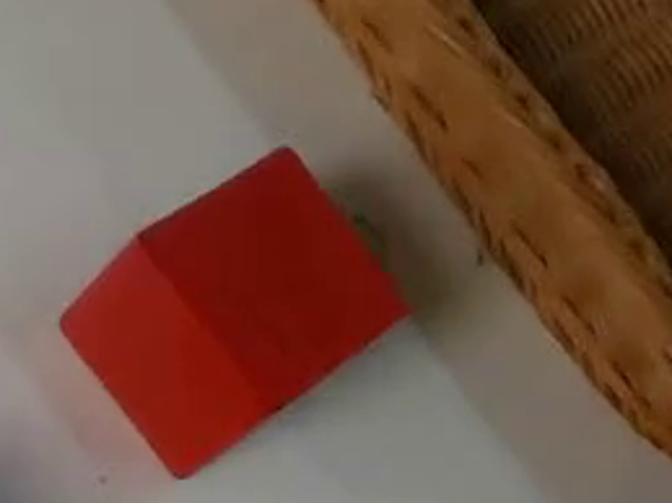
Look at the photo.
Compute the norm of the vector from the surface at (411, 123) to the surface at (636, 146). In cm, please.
About 8 centimetres
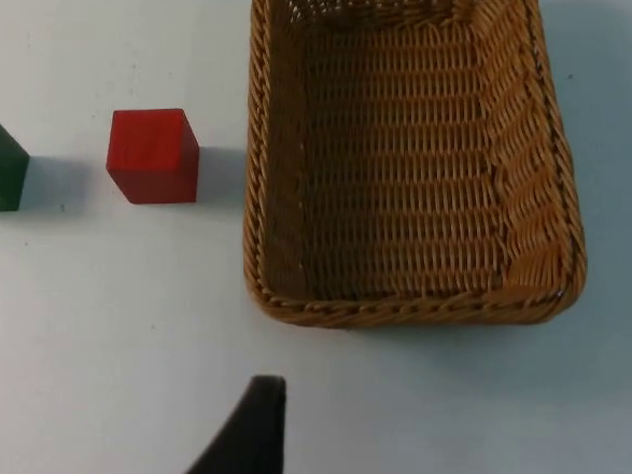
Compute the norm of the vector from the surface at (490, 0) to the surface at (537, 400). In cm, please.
About 29 centimetres
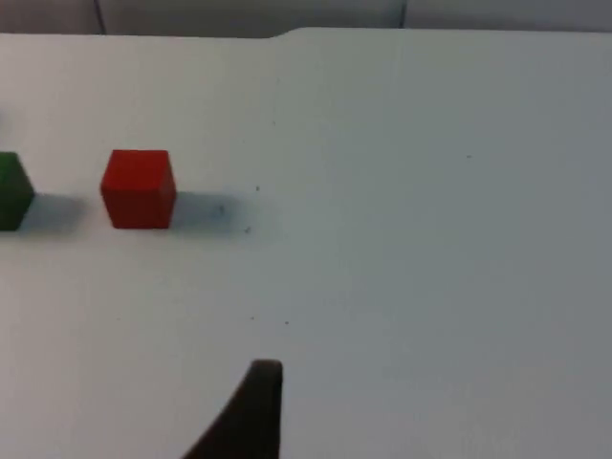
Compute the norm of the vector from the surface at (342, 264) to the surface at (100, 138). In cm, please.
About 30 centimetres
